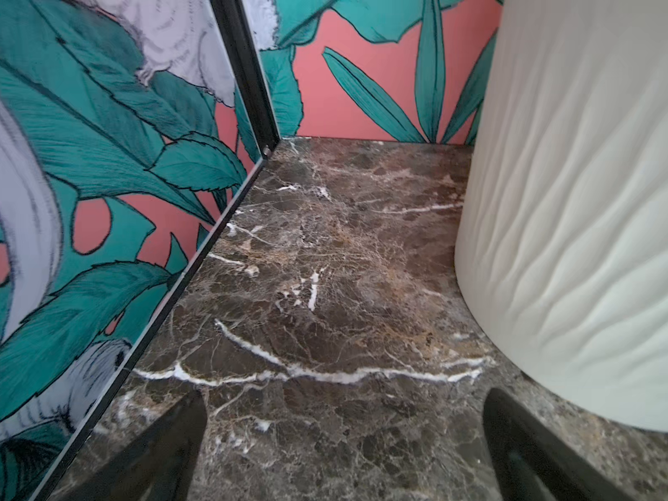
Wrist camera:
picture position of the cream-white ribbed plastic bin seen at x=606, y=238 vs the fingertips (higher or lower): higher
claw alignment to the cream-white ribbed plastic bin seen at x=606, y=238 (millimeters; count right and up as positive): (106, 39)
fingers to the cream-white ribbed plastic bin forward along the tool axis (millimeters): 38
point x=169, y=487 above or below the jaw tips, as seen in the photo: below
